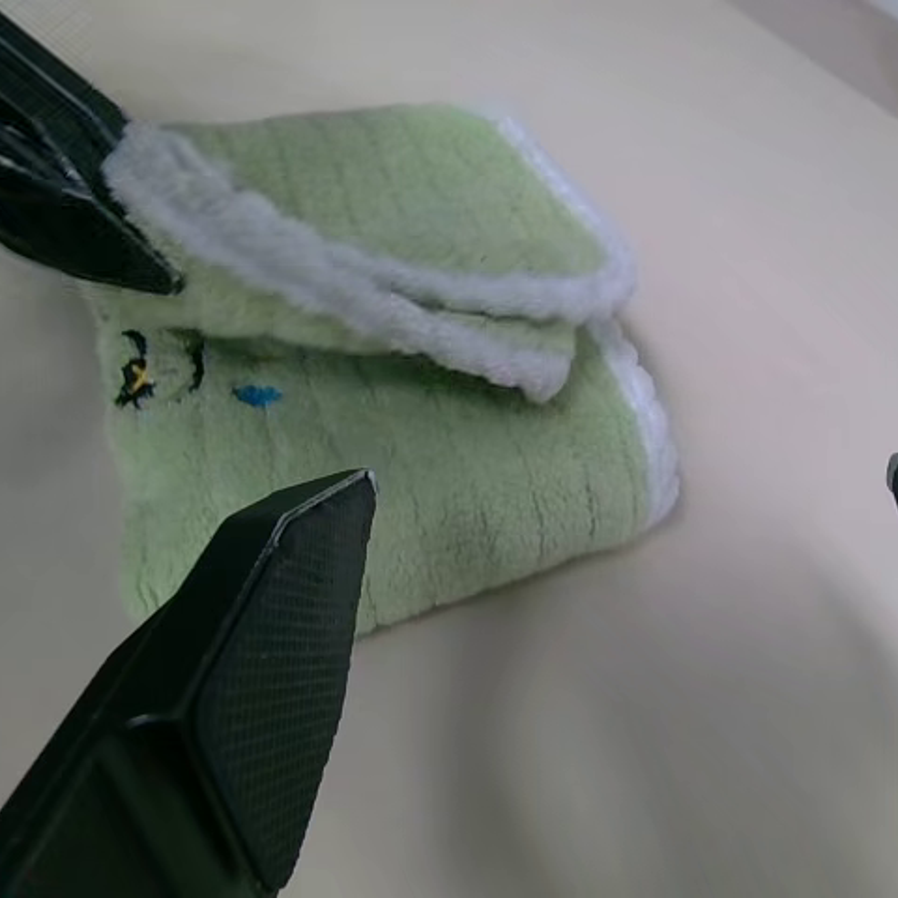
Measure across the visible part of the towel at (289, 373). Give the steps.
Physical size ≈ 12.0 cm
Opposite edges: (111, 398), (620, 329)
Size in pixels = √((620 - 111)² + (398 - 329)²) = 514 px
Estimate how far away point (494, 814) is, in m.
0.131
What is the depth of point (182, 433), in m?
0.156
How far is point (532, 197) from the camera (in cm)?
18.0
